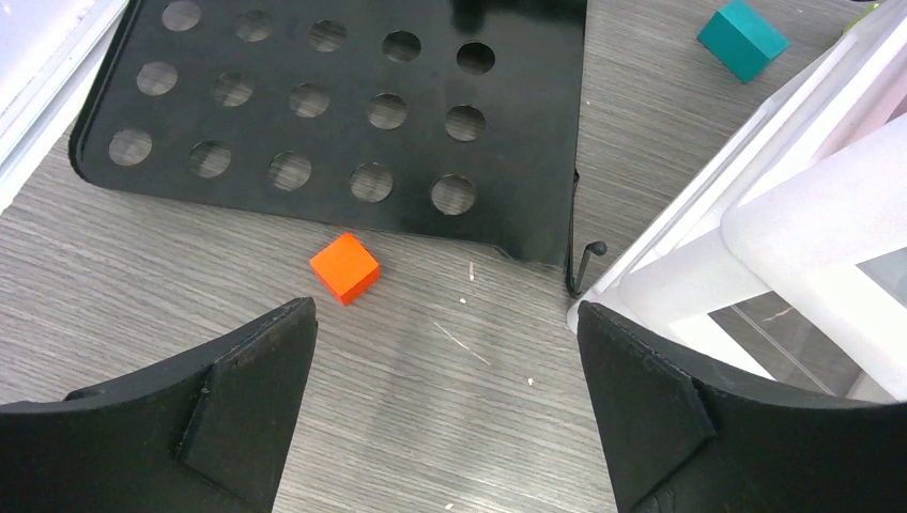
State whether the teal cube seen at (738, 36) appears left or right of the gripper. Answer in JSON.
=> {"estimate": "right"}
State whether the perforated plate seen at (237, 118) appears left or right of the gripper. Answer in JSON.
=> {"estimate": "left"}
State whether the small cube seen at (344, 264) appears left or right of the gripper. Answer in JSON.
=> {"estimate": "left"}
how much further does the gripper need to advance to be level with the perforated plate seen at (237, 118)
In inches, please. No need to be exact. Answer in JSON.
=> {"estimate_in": 6}
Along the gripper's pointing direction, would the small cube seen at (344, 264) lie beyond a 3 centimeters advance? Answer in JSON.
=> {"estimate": true}
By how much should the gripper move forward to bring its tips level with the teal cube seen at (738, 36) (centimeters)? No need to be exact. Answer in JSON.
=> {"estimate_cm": 23}
